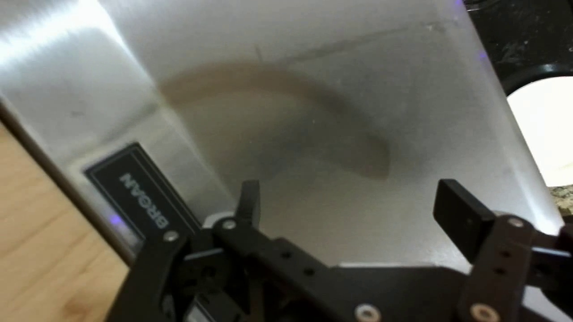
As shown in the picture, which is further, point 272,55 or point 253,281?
point 272,55

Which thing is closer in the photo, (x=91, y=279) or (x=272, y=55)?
(x=91, y=279)

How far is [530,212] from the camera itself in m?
0.19

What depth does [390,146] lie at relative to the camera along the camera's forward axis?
177 mm

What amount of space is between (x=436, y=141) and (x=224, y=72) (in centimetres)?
11.8

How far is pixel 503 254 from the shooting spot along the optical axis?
9.2cm

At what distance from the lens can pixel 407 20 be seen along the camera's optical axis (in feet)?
0.52

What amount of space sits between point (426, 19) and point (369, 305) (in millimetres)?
141

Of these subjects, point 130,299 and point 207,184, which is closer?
point 130,299

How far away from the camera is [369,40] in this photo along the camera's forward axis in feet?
0.53

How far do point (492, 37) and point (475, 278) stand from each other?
0.93m

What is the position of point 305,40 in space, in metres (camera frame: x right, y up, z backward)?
(0.008, 0.061, -0.163)

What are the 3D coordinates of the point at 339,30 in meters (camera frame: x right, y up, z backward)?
(0.025, 0.064, -0.161)

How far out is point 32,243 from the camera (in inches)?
4.45

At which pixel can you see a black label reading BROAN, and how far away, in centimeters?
[143,190], 15.0 centimeters

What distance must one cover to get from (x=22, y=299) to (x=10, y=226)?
24 millimetres

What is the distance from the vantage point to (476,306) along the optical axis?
7.1 centimetres

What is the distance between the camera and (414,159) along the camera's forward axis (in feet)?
0.58
